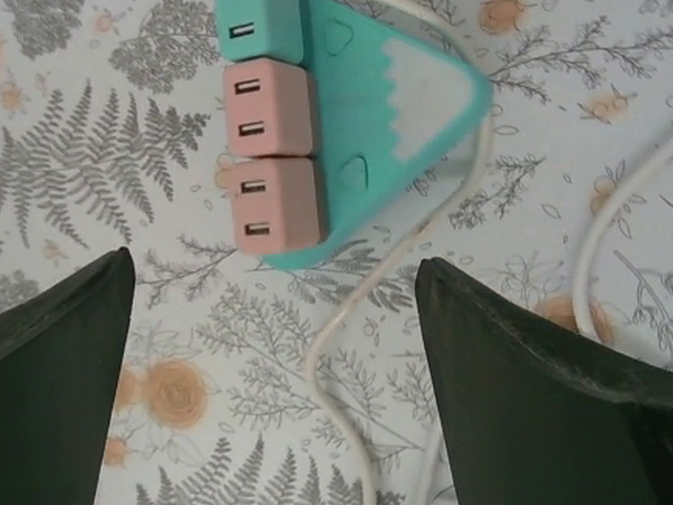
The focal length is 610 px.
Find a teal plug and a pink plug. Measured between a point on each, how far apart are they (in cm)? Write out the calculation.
Teal plug: at (259, 20), depth ≈ 25.5 cm
Pink plug: at (269, 113), depth ≈ 25.3 cm
Gap across the image ≈ 3.9 cm
Depth gap = 25.5 - 25.3 = 0.2 cm
Distance = √(gap across the image² + depth gap²) = √(3.9² + 0.2²) = 3.9 cm
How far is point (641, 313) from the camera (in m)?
0.29
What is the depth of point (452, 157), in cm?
31.0
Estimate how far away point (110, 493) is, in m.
0.37
